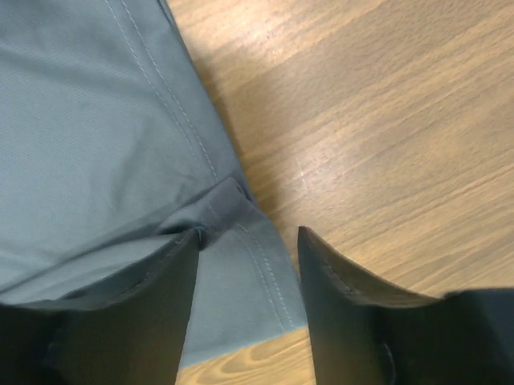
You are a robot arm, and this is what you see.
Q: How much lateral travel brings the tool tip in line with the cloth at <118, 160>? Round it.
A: Something like 7 cm left.
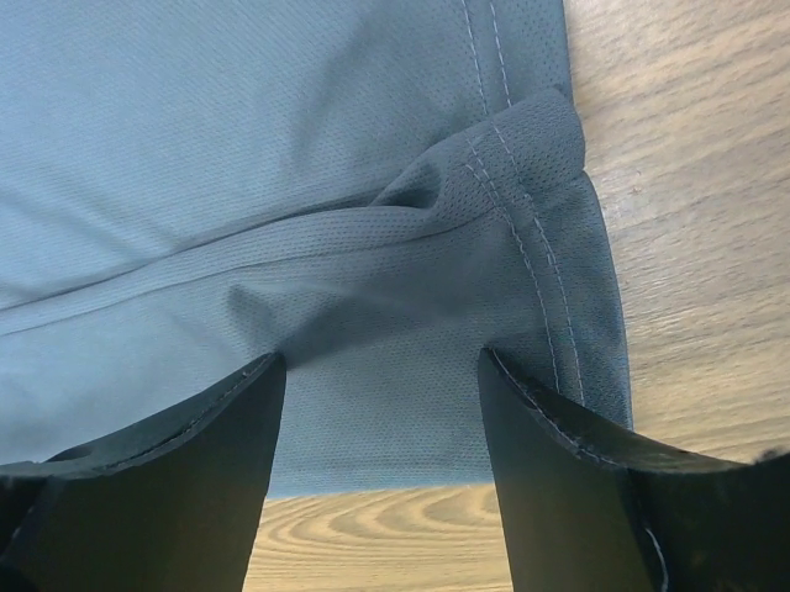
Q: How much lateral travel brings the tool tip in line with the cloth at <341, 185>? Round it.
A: Something like 1 cm left.
